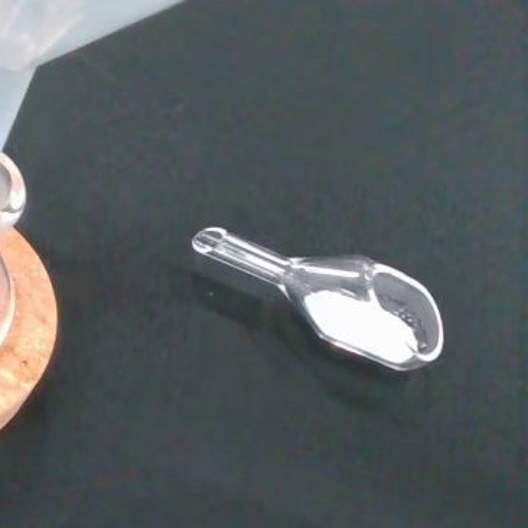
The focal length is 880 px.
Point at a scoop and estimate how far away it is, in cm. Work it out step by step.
Pixel: (368, 309)
Edge pixels: (193, 237), (442, 339)
Span in pixels = √((442 - 193)² + (339 - 237)²) = 269 px
Real span ≈ 10.7 cm
Depth = focal length · real span / span in pixels = 880 · 10.7 / 269 = 35.0 cm
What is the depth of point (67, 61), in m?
0.349
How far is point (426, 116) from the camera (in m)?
0.424
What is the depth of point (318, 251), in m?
0.363
